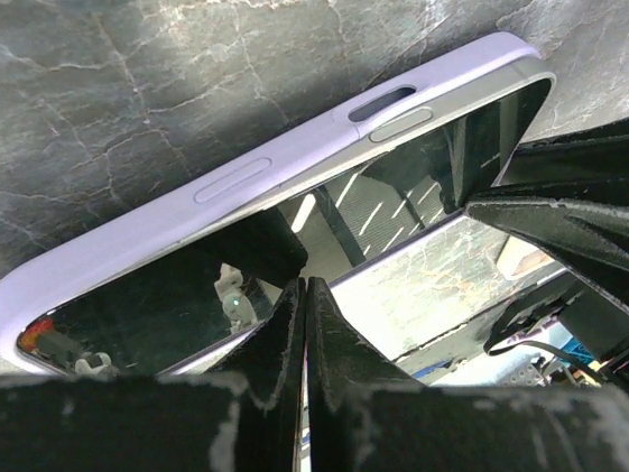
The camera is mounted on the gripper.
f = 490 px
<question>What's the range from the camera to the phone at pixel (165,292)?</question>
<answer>around 4.7 inches</answer>
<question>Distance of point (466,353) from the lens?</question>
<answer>around 17.2 inches</answer>
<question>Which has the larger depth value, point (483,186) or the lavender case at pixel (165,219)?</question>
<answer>point (483,186)</answer>
